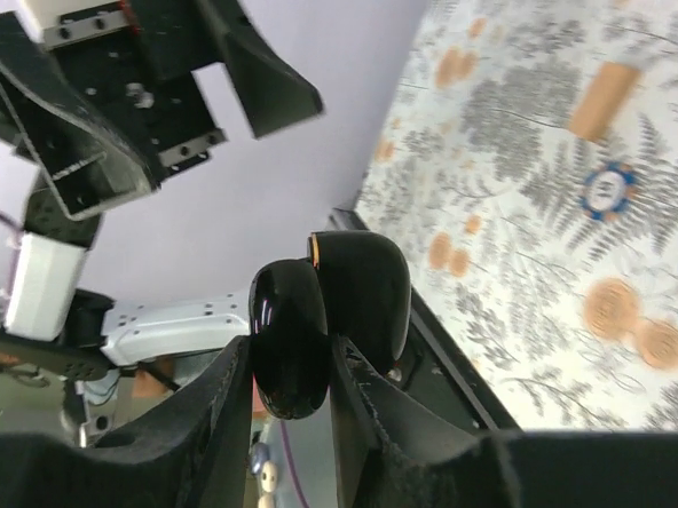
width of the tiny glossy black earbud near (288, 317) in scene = 2.1 cm
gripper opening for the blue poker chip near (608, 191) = 3.6 cm
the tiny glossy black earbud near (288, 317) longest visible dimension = 4.5 cm
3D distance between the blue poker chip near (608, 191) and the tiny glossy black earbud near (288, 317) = 30.3 cm
